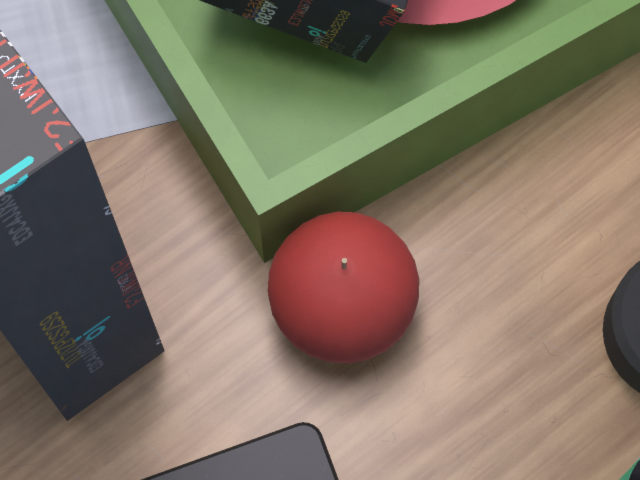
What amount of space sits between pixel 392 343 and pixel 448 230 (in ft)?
0.27

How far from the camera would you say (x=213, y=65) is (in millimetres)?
864

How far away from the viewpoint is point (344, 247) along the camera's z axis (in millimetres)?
766

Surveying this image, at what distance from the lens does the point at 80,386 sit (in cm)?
77.3

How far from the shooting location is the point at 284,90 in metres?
0.86

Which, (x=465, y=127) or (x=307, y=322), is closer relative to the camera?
(x=307, y=322)

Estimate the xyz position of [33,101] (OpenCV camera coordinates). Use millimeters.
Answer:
(-95, -46, 548)

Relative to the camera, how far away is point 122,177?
33.39 inches

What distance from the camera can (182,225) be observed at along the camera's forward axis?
2.755 feet

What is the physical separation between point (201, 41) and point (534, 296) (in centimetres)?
22.0

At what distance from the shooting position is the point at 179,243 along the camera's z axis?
837mm

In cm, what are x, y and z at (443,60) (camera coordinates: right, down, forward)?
(6.5, -9.4, 86.4)

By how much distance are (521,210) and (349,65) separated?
11.8cm

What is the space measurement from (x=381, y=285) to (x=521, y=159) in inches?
5.16

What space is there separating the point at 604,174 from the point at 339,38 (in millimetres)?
155

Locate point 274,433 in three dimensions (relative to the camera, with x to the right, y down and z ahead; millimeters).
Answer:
(-22, 93, 795)

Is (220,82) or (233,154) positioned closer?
(233,154)

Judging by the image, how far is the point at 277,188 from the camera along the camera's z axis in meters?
0.77

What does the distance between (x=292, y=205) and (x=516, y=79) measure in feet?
0.41

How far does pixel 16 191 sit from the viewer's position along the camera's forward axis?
0.54 m
